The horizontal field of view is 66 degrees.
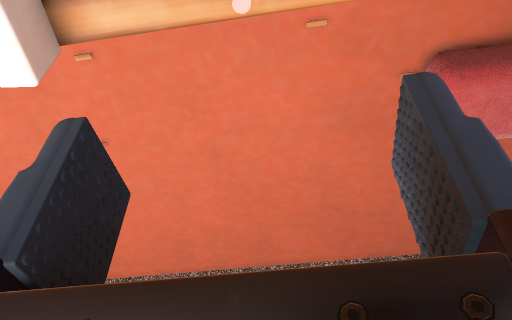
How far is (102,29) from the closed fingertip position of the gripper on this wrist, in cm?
34.7

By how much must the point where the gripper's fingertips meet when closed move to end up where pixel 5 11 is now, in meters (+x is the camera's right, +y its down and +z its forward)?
(-0.207, -0.119, 0.202)

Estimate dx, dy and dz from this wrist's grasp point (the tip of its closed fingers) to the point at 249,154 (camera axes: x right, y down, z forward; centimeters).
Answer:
(-2.4, -1.7, 149.0)

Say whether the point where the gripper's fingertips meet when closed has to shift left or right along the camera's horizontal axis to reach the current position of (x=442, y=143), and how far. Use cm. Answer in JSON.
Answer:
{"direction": "right", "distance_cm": 4.6}

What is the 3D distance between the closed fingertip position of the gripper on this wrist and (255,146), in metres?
1.46

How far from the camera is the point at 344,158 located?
64.36 inches

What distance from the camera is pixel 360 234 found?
2.01 m

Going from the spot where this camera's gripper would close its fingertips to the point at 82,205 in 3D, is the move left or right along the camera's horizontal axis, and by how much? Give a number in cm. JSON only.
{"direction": "left", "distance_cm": 4.8}

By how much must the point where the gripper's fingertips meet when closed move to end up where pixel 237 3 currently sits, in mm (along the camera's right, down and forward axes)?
(-13, -128, 209)

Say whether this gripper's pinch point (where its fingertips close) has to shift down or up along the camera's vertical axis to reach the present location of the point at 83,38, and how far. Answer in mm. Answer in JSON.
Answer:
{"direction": "up", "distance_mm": 123}

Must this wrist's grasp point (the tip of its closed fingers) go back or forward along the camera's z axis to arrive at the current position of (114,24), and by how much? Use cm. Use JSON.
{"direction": "forward", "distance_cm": 27.7}

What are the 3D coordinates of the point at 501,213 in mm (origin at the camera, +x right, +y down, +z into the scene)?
(46, 10, 74)

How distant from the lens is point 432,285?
0.06 meters

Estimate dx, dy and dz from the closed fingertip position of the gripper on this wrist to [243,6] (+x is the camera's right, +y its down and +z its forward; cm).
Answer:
(-0.8, -12.6, 21.0)

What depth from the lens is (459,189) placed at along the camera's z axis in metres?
0.08

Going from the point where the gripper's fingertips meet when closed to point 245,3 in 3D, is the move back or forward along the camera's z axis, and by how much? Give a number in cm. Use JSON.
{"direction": "forward", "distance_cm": 20.9}
